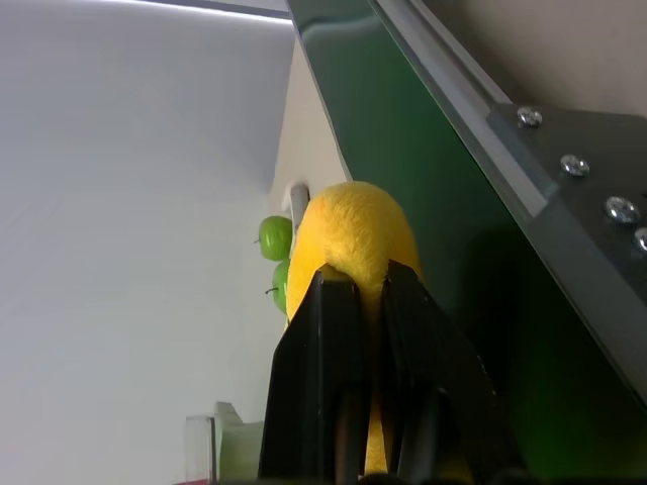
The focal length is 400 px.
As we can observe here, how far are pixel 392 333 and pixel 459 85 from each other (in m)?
0.110

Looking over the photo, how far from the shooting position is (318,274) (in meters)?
0.080

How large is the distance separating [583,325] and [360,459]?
6.7cm

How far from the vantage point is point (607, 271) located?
0.086 meters

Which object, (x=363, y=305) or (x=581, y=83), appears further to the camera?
(x=581, y=83)

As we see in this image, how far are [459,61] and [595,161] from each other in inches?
2.69

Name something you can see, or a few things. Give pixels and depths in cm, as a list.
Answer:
- yellow oblong plush toy [354,236]: 8.5 cm

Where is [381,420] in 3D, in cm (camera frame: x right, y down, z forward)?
(1.1, 3.4, 7.5)

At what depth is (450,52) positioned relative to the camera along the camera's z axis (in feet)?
0.511

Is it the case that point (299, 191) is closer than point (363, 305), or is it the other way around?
point (363, 305)

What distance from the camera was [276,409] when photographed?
0.060 m

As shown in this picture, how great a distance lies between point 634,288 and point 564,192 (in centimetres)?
2.8

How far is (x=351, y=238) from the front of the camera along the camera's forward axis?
0.085 metres

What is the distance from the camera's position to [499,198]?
4.64 inches

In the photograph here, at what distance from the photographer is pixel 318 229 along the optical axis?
0.299ft

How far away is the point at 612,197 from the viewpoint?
9.8 centimetres

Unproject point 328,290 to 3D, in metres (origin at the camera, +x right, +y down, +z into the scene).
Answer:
(0.001, 0.009, 0.075)

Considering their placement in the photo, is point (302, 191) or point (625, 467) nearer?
point (625, 467)
